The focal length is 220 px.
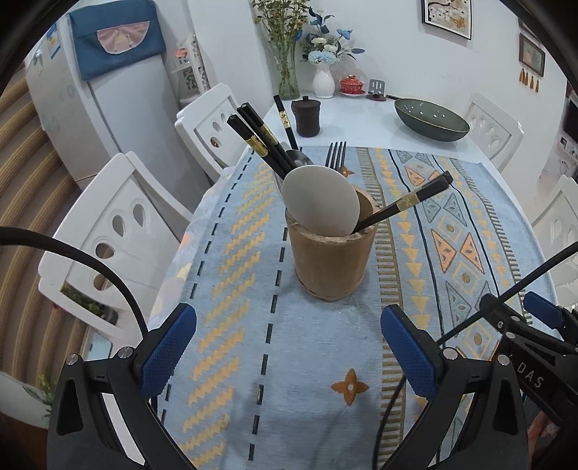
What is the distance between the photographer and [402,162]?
452mm

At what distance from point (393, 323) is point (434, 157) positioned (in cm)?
55.9

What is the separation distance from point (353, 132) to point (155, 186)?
0.552 m

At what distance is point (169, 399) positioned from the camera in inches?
8.16

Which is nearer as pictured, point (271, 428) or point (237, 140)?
point (271, 428)

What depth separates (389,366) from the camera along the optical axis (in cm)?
21.1

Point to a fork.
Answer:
(336, 156)

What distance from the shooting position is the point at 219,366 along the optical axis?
0.236m

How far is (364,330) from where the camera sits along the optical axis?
0.244 metres

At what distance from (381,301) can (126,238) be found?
487mm

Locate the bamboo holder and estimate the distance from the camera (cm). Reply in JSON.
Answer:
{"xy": [331, 260], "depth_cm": 20.5}

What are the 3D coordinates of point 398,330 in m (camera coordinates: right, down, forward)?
(0.052, 0.042, 0.088)

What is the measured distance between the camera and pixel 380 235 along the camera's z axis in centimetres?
32.7

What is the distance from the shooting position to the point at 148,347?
2.73 inches

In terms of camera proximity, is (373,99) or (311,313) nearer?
(311,313)

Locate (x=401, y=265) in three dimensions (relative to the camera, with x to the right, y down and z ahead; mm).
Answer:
(168, 35, 290)

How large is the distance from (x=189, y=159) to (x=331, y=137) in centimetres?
93.9

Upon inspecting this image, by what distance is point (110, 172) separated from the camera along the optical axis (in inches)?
13.15

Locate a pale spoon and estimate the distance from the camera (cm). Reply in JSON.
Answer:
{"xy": [320, 199], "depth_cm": 16.6}
